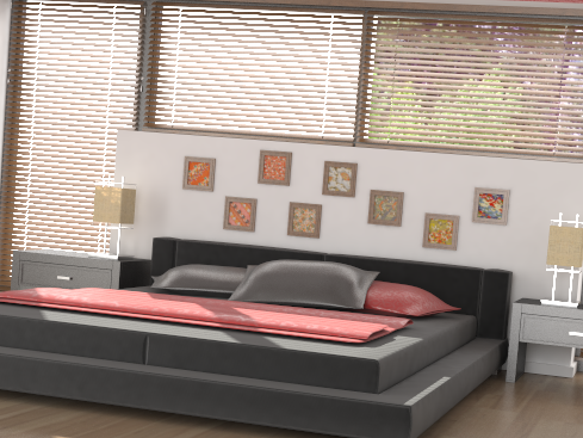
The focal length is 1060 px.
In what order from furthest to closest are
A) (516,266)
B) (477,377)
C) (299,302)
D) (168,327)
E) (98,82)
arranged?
1. (98,82)
2. (516,266)
3. (299,302)
4. (477,377)
5. (168,327)

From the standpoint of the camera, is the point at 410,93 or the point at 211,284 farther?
the point at 410,93

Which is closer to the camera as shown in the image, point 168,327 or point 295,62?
point 168,327

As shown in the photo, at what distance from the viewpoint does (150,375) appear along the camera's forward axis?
3.93 meters

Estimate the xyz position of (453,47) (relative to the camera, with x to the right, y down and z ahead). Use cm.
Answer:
(97, -102, 630)

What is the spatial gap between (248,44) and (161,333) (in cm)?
313

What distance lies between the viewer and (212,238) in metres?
6.52

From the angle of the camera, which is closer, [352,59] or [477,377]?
[477,377]

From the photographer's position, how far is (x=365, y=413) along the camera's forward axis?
364cm

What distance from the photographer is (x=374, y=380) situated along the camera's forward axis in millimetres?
3794

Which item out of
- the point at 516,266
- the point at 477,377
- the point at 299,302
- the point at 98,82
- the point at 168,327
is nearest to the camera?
the point at 168,327

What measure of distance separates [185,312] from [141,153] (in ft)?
7.86

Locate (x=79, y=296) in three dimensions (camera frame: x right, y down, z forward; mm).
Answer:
(-914, 340, 4709)

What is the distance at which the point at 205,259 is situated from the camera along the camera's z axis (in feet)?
20.8

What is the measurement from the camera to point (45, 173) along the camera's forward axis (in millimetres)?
7296

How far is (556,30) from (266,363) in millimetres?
3228

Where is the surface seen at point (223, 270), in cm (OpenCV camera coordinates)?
(-37, 28, 583)

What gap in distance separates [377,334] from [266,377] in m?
0.62

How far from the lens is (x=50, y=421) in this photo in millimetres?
3853

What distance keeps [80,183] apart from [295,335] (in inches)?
131

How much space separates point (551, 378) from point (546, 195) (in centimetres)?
103

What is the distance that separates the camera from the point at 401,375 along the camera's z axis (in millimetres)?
4120

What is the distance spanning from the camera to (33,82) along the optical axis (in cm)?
727
